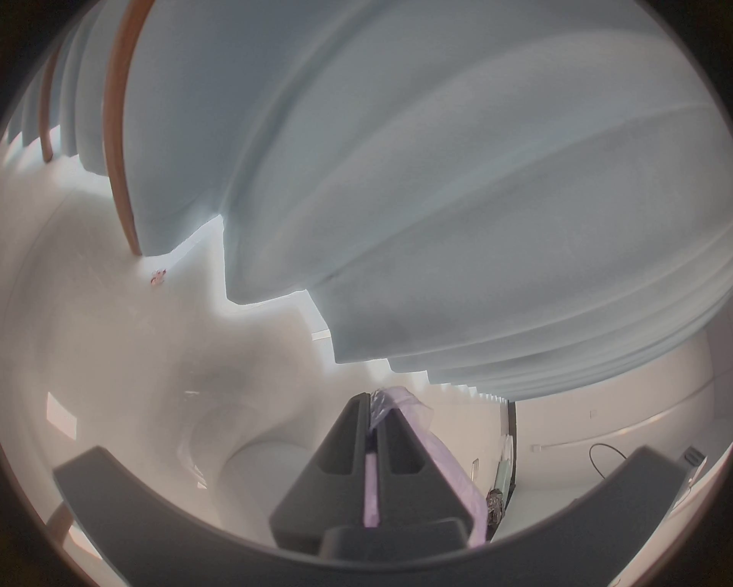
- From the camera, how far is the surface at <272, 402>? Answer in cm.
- 28.0 cm
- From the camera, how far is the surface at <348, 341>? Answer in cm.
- 34.3 cm
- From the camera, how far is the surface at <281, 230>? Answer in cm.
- 14.4 cm
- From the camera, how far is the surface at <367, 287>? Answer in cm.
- 29.0 cm
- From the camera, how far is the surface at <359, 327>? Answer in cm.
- 31.9 cm
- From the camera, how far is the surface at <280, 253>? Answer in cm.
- 16.5 cm
